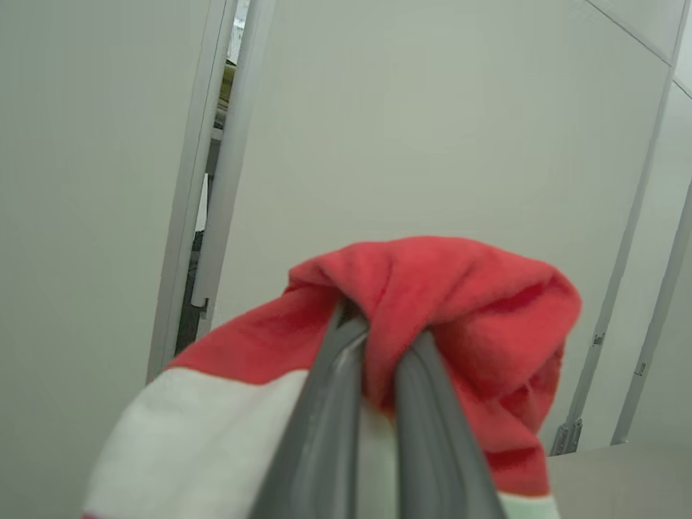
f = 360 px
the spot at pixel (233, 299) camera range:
58.2 cm
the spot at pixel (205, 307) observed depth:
57.0 cm
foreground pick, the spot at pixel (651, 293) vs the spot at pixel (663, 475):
the spot at pixel (663, 475)
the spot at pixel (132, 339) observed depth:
53.7 cm
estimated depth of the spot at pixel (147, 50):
46.6 cm
